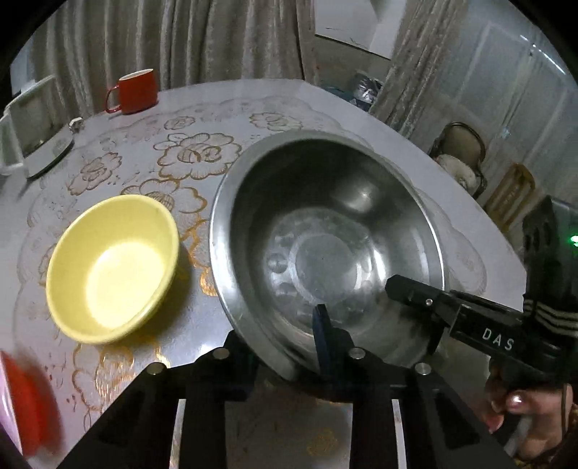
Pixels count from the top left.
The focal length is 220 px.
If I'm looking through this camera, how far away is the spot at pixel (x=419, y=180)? ~325mm
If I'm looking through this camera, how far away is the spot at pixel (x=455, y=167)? ~1354mm
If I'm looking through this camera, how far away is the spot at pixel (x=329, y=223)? ~183mm
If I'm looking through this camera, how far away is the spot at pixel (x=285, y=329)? ~134mm
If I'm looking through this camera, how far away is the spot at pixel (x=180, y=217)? ~190mm
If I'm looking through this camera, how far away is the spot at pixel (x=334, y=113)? ~427mm
